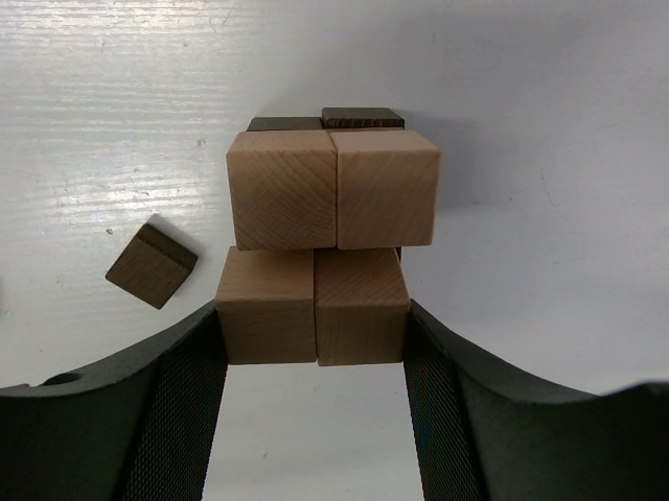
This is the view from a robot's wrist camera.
Q1. Is the dark block at x=153, y=266 at a shallower depth than the spot at x=189, y=459? Return JSON.
A1. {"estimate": false}

Q2. Point to the tower, then give the depth in m. Return JSON.
A2. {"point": [333, 188], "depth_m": 0.11}

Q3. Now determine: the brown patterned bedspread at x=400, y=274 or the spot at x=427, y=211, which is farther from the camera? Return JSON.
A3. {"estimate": null}

Q4. The spot at x=289, y=200 — depth, in m? Roughly is fine. Return JSON.
A4. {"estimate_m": 0.11}

